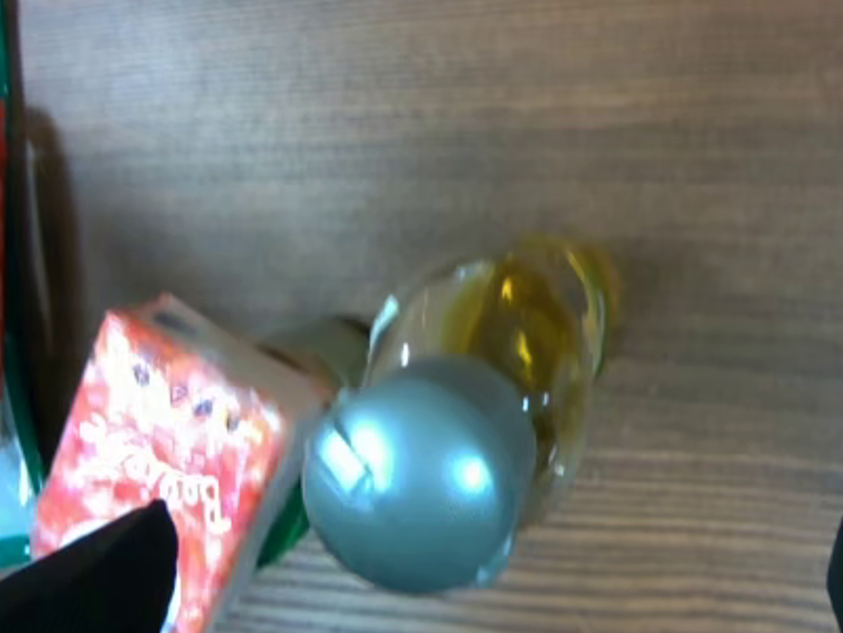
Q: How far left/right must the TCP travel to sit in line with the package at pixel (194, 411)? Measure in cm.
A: Left: 7.0 centimeters.
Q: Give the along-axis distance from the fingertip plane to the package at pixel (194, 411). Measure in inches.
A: 2.2 inches.
